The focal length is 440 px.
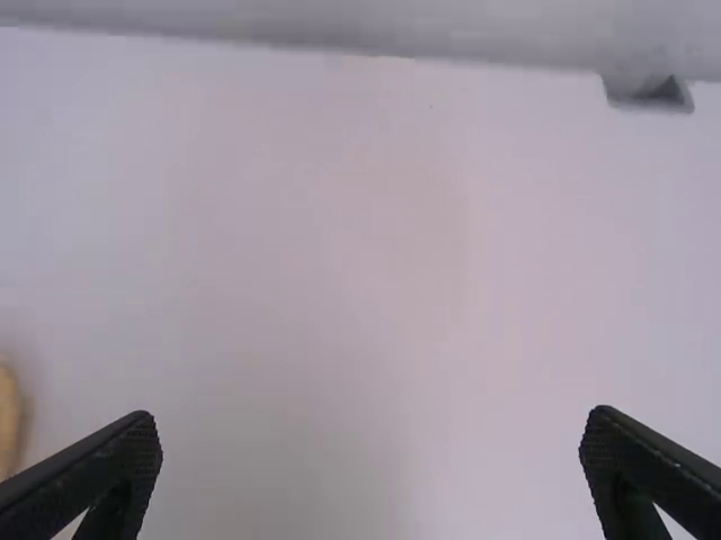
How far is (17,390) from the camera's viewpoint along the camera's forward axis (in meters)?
0.179

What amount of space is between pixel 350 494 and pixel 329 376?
0.166 feet

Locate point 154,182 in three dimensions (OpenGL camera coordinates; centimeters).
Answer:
(-11.4, 4.9, -23.2)

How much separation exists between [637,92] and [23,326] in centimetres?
43.4

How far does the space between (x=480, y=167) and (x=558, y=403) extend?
0.143 m

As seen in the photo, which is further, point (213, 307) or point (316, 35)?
point (316, 35)

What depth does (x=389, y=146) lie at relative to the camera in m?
0.266

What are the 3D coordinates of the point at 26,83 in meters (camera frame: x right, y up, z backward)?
(-0.195, 0.108, -0.247)

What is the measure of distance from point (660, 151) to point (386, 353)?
0.245 metres

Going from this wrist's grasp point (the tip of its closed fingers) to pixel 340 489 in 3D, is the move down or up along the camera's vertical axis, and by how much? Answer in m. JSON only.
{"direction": "down", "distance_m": 0.056}

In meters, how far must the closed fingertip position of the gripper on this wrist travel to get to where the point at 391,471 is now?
0.109

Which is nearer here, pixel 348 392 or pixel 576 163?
pixel 348 392

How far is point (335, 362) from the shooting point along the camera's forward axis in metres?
0.206

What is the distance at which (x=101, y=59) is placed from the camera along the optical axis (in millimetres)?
263

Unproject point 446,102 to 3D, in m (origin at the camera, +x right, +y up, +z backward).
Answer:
(0.050, 0.113, -0.289)

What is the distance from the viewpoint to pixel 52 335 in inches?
7.59

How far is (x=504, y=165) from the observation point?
27.3 centimetres

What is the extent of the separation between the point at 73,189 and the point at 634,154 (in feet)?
1.118

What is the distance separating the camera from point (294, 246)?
22.8cm

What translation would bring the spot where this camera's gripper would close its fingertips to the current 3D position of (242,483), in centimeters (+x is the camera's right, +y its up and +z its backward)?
(-5.3, -5.2, -8.5)

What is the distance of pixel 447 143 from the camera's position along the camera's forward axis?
0.274m

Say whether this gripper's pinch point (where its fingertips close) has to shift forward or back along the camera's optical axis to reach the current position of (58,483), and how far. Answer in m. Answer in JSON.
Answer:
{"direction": "back", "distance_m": 0.030}

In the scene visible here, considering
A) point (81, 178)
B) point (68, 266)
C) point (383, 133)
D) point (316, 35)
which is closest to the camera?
point (68, 266)

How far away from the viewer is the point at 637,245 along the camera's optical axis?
26.2 centimetres

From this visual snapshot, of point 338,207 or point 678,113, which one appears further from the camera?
point 678,113

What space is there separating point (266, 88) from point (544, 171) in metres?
0.182

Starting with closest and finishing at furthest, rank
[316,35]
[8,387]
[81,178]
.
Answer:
[8,387] → [81,178] → [316,35]
